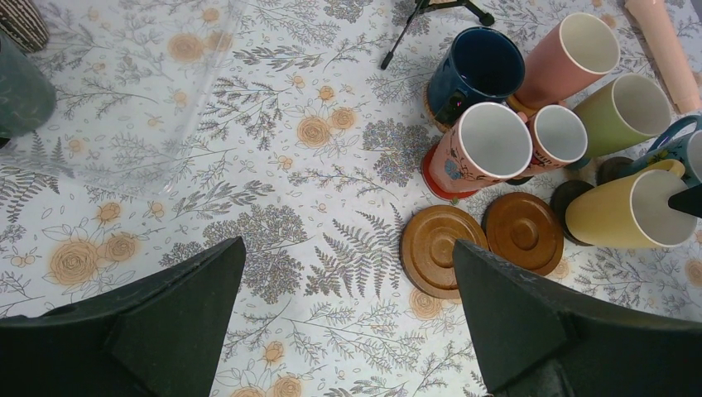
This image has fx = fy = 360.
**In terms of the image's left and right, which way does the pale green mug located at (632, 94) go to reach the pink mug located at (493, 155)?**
Left

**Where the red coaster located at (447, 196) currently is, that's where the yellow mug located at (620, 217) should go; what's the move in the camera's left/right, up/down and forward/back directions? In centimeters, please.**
Left by 16.3 centimetres, up by 2.3 centimetres and forward by 7.0 centimetres

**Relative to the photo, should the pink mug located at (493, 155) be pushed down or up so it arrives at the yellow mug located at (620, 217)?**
Down

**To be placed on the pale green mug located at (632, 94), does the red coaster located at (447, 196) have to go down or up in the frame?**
Up

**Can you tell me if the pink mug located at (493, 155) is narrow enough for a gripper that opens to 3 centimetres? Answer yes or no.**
No

